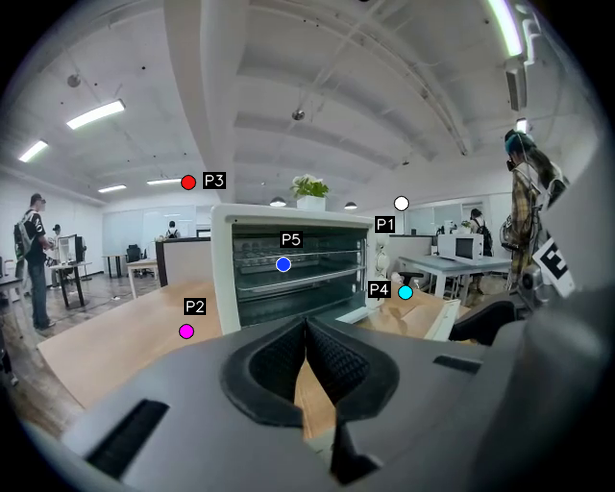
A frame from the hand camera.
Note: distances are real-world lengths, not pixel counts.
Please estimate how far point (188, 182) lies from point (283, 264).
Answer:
5478 millimeters.
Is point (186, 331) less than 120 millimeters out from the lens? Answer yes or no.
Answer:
No.
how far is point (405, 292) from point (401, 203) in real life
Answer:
5371 millimeters.
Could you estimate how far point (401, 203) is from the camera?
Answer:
4526 millimeters.
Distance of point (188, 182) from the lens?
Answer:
3815 millimeters.
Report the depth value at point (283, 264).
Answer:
461 millimeters.
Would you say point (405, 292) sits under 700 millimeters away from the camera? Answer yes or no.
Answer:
Yes.
